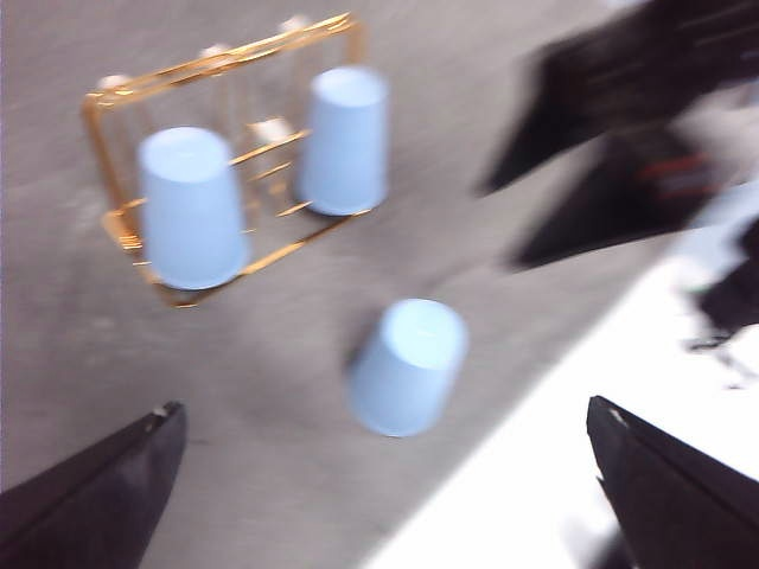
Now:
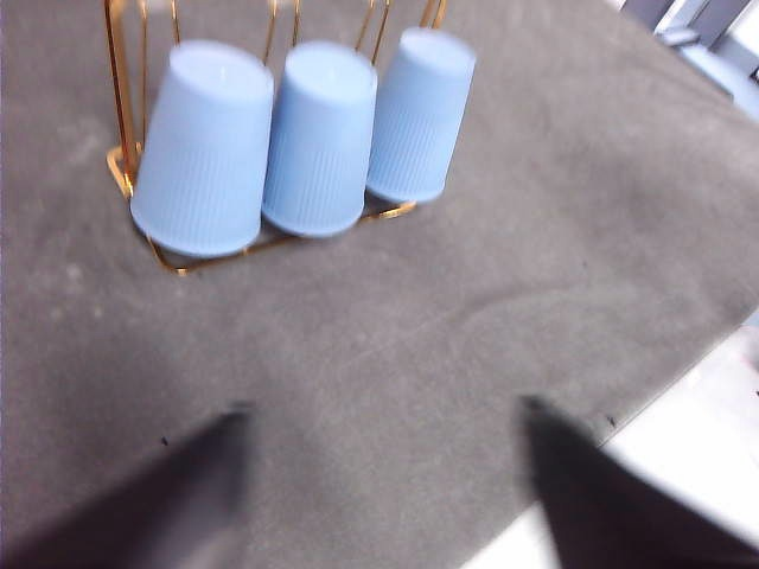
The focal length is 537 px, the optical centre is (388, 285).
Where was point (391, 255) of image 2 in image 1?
[357, 256]
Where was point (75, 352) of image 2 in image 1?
[119, 387]
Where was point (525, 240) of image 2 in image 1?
[471, 218]
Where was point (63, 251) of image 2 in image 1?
[90, 308]
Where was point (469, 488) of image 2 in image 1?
[442, 435]
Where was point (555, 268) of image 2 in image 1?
[499, 238]
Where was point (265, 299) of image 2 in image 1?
[257, 315]
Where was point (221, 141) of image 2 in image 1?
[196, 211]
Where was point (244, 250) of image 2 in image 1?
[235, 278]
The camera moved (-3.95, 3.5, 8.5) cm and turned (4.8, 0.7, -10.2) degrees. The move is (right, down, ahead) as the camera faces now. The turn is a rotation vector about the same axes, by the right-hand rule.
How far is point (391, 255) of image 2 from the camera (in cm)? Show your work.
Match in image 1: (357, 256)
Lens distortion: small
Corrected for the turn = (357, 256) rotated by (-4.8, -0.7, 10.2) degrees = (352, 295)
Shift in y = 295 − 255 = 40 px
Pixels from centre = 295 − 285 = 10 px
Depth = (focal length × move down − pixels from centre × move ahead) / shift = (537 × 3.5 − 10 × 8.5) / 40 = (1879.5 − 85) / 40 = 1794.5 / 40 = 44.9 cm
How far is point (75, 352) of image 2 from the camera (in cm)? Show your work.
Match in image 1: (119, 387)
Lens distortion: small
Corrected for the turn = (119, 387) rotated by (-4.8, -0.7, 10.2) degrees = (88, 384)
Shift in y = 384 − 352 = 32 px
Pixels from centre = 384 − 285 = 99 px
Depth = (focal length × move down − pixels from centre × move ahead) / shift = (537 × 3.5 − 99 × 8.5) / 32 = (1879.5 − 841.5) / 32 = 1038 / 32 = 32.4 cm
